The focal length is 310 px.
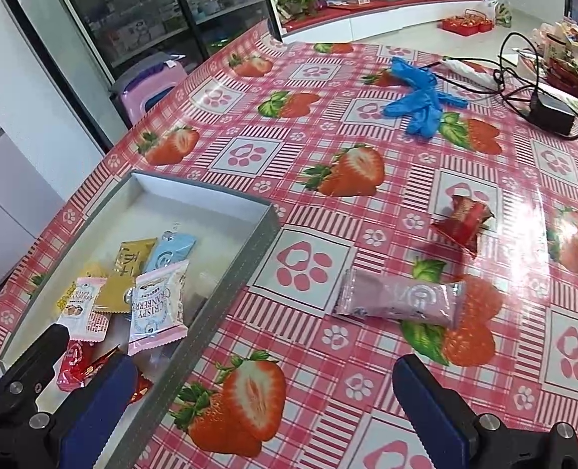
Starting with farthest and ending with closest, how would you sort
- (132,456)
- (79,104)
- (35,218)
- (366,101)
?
(35,218), (79,104), (366,101), (132,456)

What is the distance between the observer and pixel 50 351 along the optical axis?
107mm

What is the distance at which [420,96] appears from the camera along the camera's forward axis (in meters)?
0.347

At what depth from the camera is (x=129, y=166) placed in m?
0.369

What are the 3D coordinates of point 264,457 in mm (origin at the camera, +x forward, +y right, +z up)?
(166, -13, -148)

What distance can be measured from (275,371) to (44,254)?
0.301 metres

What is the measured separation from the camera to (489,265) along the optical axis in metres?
0.219

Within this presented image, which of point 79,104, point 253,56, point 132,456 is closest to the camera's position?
point 132,456

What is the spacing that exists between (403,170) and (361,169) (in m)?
0.044

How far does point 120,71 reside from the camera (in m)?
1.180

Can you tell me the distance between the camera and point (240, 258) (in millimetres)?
231

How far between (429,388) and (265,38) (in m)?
0.668

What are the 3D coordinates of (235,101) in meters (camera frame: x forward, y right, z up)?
(0.458, -0.081, 0.215)

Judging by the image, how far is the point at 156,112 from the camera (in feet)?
1.268

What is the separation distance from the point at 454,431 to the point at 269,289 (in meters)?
0.193

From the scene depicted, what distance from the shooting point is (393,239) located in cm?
25.3

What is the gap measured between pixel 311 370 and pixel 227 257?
12.3 centimetres

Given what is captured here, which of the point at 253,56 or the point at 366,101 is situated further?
the point at 253,56

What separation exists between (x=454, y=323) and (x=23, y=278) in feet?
1.417

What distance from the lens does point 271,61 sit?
535mm

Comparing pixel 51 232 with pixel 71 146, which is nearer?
pixel 51 232

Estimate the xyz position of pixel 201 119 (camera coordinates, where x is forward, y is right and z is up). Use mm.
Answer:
(435, -129, 178)

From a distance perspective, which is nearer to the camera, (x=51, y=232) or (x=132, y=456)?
(x=132, y=456)
